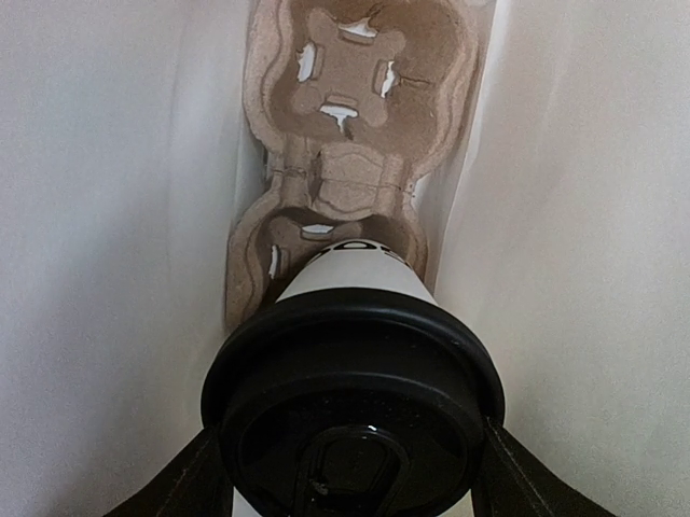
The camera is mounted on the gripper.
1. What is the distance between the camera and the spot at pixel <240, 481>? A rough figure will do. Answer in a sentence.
From where the picture was taken, the spot at pixel <240, 481> is about 8 centimetres away.
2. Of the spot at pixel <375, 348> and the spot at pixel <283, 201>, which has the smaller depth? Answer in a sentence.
Weighing the spot at pixel <375, 348> against the spot at pixel <283, 201> for camera distance, the nearer is the spot at pixel <375, 348>.
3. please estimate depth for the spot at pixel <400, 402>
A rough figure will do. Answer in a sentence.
The camera's distance to the spot at pixel <400, 402> comes out to 7 centimetres.
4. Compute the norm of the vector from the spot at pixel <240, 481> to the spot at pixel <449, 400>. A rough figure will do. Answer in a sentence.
A straight line from the spot at pixel <240, 481> to the spot at pixel <449, 400> would be 6 centimetres long.
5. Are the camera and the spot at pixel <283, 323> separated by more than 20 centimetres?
No
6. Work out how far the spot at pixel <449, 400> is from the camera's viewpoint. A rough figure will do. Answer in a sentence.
The distance between the lens and the spot at pixel <449, 400> is 7 centimetres.
